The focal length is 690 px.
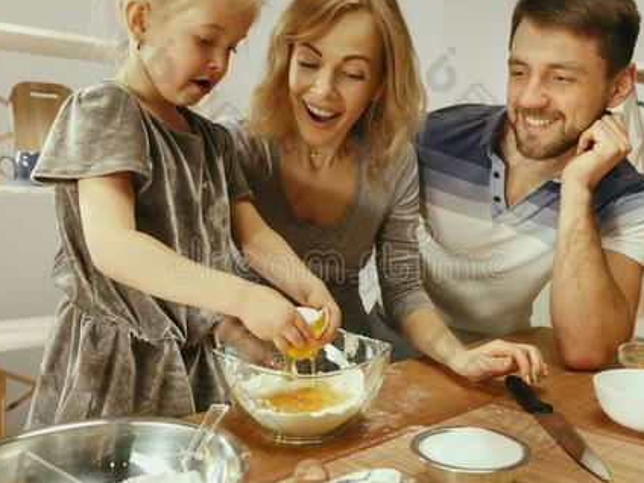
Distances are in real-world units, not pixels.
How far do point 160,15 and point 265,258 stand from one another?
47 centimetres

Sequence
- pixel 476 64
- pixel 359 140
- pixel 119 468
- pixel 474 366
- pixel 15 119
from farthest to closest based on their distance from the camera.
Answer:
1. pixel 476 64
2. pixel 15 119
3. pixel 359 140
4. pixel 474 366
5. pixel 119 468

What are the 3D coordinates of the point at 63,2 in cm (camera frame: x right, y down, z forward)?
(-92, -85, 250)

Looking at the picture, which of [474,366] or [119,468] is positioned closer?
[119,468]

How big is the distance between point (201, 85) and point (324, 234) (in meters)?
0.52

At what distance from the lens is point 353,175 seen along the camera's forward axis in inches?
60.5

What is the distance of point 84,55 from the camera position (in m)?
2.28

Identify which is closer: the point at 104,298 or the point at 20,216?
the point at 104,298

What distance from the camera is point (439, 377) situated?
46.3 inches

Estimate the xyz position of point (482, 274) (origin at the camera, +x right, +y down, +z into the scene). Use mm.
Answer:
(415, 85, 1772)

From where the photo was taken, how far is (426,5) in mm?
3622

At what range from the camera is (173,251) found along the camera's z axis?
1042 millimetres

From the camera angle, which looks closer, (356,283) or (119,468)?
(119,468)

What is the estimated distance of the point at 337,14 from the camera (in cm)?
131

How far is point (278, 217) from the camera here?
155 centimetres

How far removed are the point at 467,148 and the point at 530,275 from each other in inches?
14.4

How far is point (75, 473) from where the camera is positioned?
0.72 metres

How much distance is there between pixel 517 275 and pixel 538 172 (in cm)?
27

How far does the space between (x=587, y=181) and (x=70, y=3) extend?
6.37 feet

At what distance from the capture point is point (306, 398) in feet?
2.89

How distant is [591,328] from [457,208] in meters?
0.57

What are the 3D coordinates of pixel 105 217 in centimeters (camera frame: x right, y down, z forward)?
(-30, -3, 98)

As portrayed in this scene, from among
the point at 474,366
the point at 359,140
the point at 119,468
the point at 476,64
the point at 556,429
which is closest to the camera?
the point at 119,468
